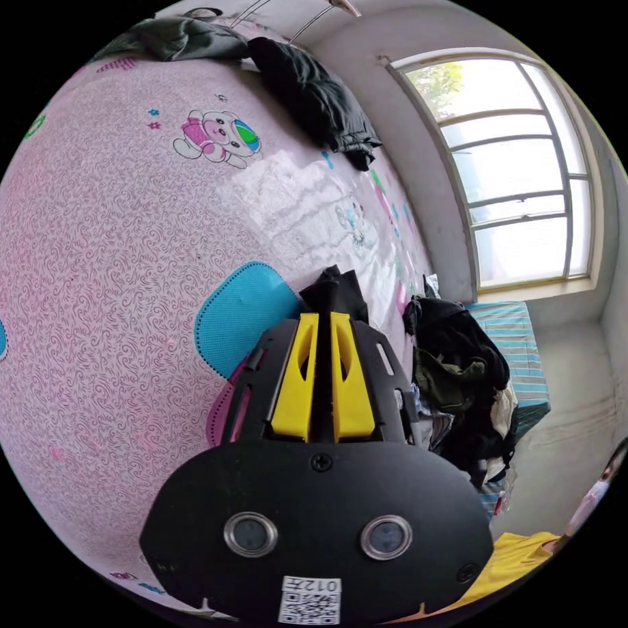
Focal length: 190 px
Which is the more distant of the surface at (412,330) and the surface at (269,179)? surface at (412,330)
Which is the more distant of the surface at (205,403) and the surface at (338,241)? surface at (338,241)
Which is the more distant of the surface at (192,264) and the surface at (315,165)? surface at (315,165)
